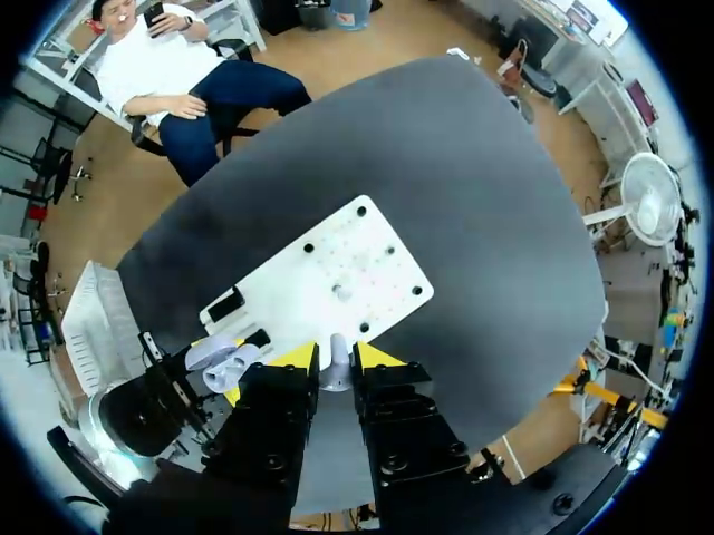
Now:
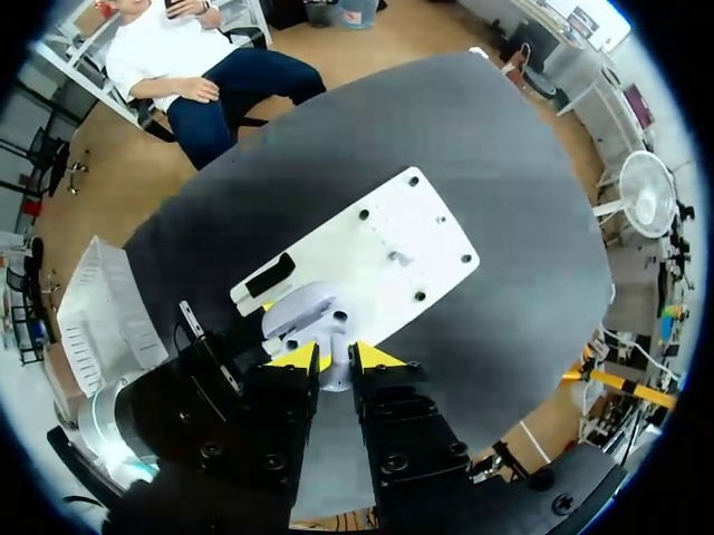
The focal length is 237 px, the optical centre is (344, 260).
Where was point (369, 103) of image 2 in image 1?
[325, 126]
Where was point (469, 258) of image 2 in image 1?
[420, 290]
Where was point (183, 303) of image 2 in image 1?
[146, 334]
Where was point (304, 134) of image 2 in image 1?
[259, 165]
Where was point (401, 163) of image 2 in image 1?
[354, 190]
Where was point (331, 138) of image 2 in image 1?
[284, 169]
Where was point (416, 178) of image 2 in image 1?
[363, 208]
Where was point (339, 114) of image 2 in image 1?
[294, 141]
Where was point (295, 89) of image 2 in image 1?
[279, 102]
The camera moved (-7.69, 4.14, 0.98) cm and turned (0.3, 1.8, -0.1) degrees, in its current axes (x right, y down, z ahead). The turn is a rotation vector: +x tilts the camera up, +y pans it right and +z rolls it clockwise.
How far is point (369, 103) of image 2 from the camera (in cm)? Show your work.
In image 1: (325, 126)
Lens distortion: too large to triangulate
Estimated depth ≈ 30.3 cm
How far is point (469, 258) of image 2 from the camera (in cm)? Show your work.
In image 1: (420, 290)
Lens distortion: too large to triangulate
Estimated depth ≈ 27.6 cm
